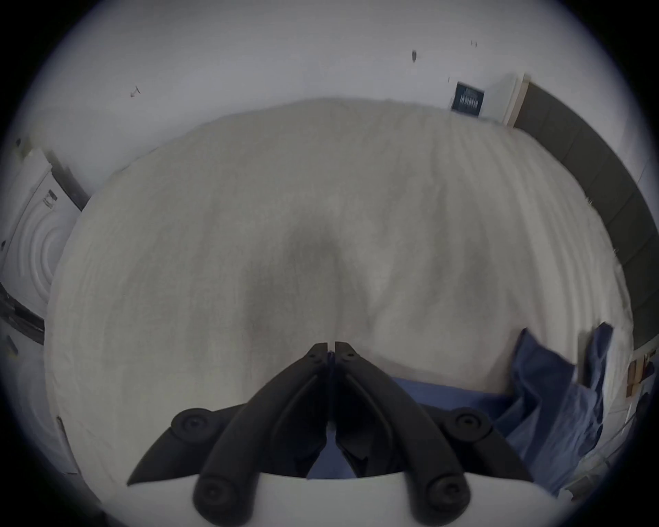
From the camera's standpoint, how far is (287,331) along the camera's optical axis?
0.16 metres

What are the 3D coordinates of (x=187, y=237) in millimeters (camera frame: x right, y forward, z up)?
(-187, 212, 36)

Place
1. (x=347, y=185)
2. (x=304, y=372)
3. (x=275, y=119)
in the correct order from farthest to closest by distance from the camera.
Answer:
(x=275, y=119), (x=347, y=185), (x=304, y=372)

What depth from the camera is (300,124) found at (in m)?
0.36

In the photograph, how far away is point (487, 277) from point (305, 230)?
0.21 metres

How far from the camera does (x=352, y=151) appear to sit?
0.28m

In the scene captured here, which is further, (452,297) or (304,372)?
(452,297)

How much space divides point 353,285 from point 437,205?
0.16m

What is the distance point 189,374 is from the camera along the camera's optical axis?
0.444ft

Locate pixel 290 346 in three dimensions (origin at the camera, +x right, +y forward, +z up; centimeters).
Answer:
(-3.3, 15.1, -6.8)

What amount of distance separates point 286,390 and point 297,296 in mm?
108

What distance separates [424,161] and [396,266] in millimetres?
212

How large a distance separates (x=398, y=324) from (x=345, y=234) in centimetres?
10.3

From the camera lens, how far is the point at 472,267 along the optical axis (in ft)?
0.58

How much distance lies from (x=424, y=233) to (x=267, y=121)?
17.75 inches

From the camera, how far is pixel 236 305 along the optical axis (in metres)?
0.17

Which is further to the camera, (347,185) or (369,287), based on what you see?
(347,185)

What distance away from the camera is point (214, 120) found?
477mm

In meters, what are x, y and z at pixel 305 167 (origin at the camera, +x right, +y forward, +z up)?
(-0.036, 0.264, 0.143)

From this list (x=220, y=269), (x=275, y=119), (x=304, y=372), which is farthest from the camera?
(x=275, y=119)

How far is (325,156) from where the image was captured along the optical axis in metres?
0.28

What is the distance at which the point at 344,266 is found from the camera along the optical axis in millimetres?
184

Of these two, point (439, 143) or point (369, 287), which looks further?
point (439, 143)
